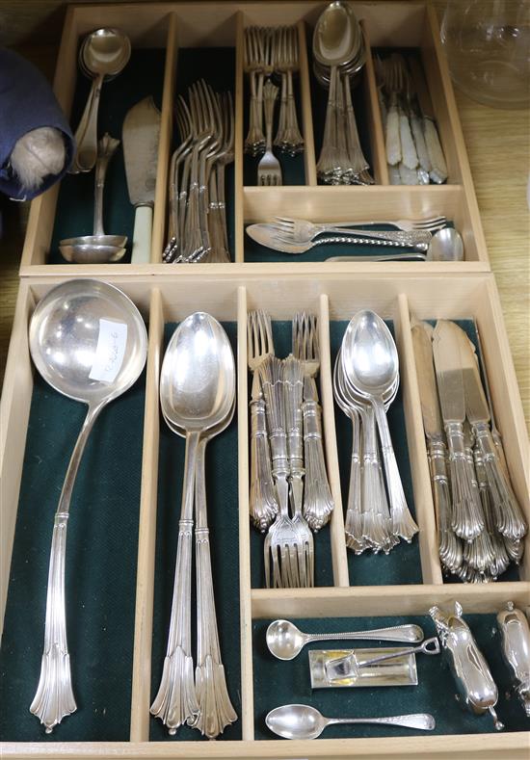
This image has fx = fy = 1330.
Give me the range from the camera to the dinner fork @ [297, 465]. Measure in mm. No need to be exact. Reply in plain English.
About 966 millimetres from the camera.
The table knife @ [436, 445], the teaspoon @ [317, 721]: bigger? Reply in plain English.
It'd be the table knife.
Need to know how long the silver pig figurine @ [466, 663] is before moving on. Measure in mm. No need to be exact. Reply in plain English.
I'd say 91 millimetres.
